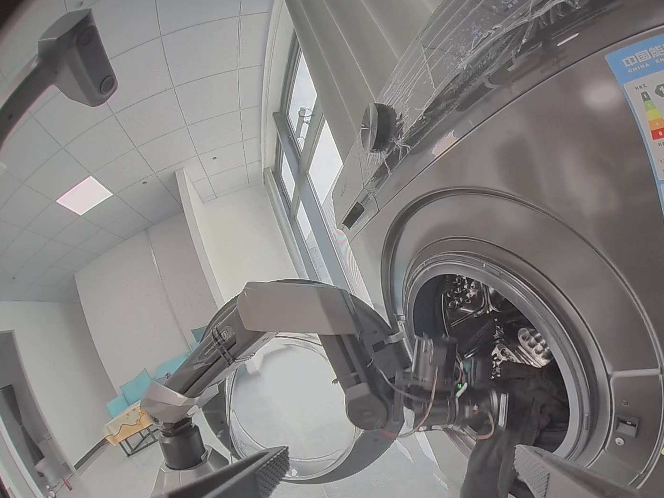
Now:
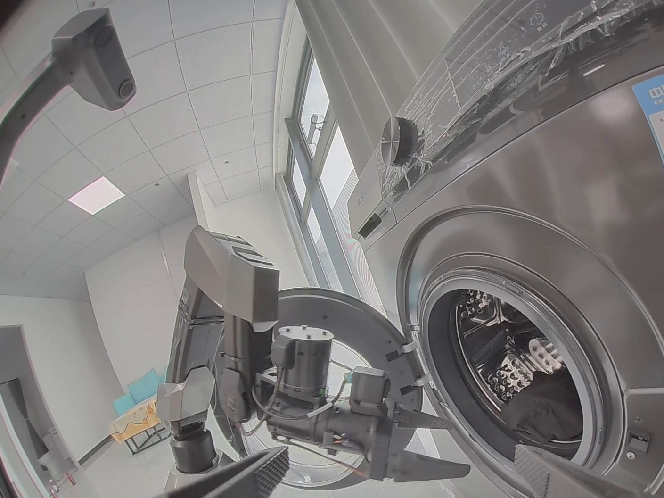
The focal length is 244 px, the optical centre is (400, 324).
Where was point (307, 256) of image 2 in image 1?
[298, 252]
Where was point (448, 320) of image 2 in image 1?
[435, 310]
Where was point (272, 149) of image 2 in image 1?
[260, 143]
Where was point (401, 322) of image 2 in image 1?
[388, 312]
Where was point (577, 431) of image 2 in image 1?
[564, 417]
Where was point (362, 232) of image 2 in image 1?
[346, 222]
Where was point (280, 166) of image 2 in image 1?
[268, 161]
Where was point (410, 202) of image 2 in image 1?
[391, 187]
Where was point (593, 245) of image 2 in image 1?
[572, 221]
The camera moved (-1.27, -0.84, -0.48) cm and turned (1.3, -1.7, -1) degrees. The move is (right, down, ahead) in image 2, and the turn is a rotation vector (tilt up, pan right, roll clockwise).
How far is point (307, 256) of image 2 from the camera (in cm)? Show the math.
Match in image 1: (298, 252)
Lens distortion: too large to triangulate
Depth ~ 339.0 cm
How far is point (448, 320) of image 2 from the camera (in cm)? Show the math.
Match in image 1: (435, 310)
Lens distortion: small
With the camera's turn undone = (435, 310) rotated by (-1.3, 1.7, 1) degrees = (443, 316)
Disparity in x = 443 - 448 = -5 px, too small to triangulate
Depth ~ 43.7 cm
